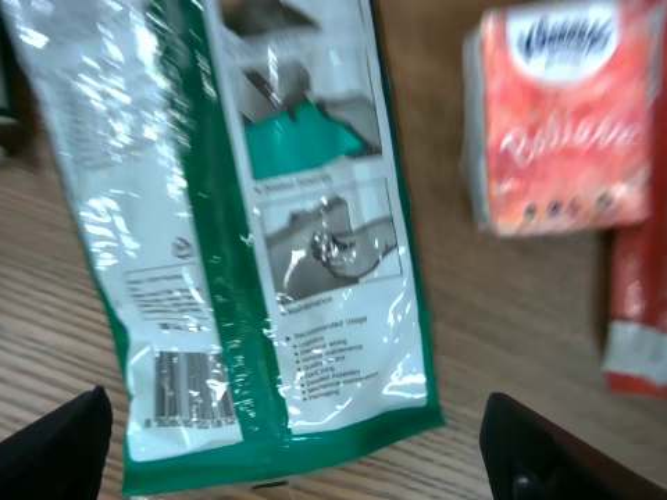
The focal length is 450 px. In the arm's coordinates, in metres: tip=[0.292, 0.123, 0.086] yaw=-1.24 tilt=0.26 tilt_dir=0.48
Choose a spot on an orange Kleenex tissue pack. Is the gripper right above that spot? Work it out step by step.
Orange Kleenex tissue pack: at (557, 56)
Spot straight below the gripper: (305, 295)
Gap right in the picture ~ 0.080 m
Gap up in the picture ~ 0.087 m
Picture right, in the arm's axes = (cos(yaw), sin(yaw)) = (cos(-1.24), sin(-1.24)) = (0.325, -0.946)
Picture up, in the arm's axes = (-sin(yaw), cos(yaw)) = (0.946, 0.325)
Move = gap right * picture right + gap up * picture up = 0.080 * (0.325, -0.946) + 0.087 * (0.946, 0.325) = (0.108, -0.047) m
Goal = tip + move = (0.292, 0.123) + (0.108, -0.047) = (0.400, 0.076) m
Distance to move = sqrt(0.108**2 + (-0.047)**2) = 0.118 m
Lined up (within 0.02 m)? 0.118 >= 0.02, so no
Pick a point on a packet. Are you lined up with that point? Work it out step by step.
Packet: at (214, 103)
Spot straight below the gripper: (305, 295)
Gap right in the picture ~ -0.036 m
Gap up in the picture ~ 0.076 m
Picture right, in the arm's axes = (cos(yaw), sin(yaw)) = (cos(-1.24), sin(-1.24)) = (0.325, -0.946)
Picture up, in the arm's axes = (-sin(yaw), cos(yaw)) = (0.946, 0.325)
Move = gap right * picture right + gap up * picture up = -0.036 * (0.325, -0.946) + 0.076 * (0.946, 0.325) = (0.060, 0.059) m
Goal = tip + move = (0.292, 0.123) + (0.060, 0.059) = (0.352, 0.182) m
Distance to move = sqrt(0.060**2 + 0.059**2) = 0.084 m
Lined up (within 0.02 m)? 0.084 >= 0.02, so no
